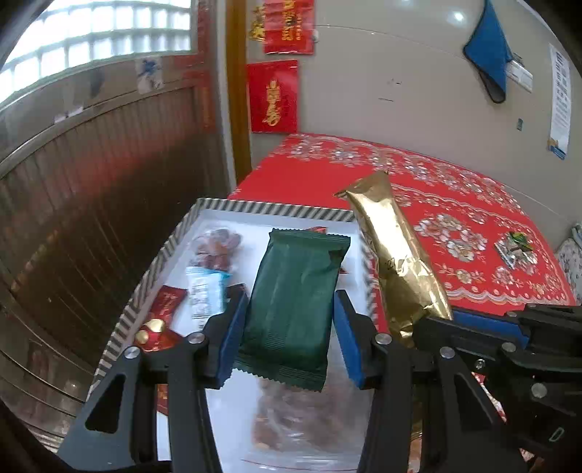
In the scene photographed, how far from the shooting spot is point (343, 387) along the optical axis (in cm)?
15.3

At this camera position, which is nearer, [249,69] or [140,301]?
[140,301]

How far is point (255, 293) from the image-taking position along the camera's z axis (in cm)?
12.1

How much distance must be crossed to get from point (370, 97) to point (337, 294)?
2.285 feet

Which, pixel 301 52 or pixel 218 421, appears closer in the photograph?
pixel 218 421

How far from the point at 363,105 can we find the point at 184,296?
2.315ft

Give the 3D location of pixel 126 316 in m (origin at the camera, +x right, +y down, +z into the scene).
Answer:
(-0.153, 0.072, 0.162)

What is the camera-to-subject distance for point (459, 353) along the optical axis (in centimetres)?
6.1

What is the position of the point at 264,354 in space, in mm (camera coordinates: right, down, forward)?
(-12, 58, 103)

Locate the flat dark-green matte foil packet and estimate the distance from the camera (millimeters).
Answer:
(297, 305), 116 millimeters

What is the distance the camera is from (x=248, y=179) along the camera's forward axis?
421 millimetres

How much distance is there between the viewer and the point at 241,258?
264mm

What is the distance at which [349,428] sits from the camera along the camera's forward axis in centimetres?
12.6

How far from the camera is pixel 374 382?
6.3 centimetres

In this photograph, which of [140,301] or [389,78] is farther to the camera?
[389,78]

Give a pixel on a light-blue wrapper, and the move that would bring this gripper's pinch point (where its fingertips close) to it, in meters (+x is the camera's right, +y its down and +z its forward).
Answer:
[205,291], offset (-0.075, 0.012, 0.060)

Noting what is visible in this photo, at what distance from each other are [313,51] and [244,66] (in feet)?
0.753

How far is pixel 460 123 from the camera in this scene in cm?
50.4

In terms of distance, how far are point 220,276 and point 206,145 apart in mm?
541
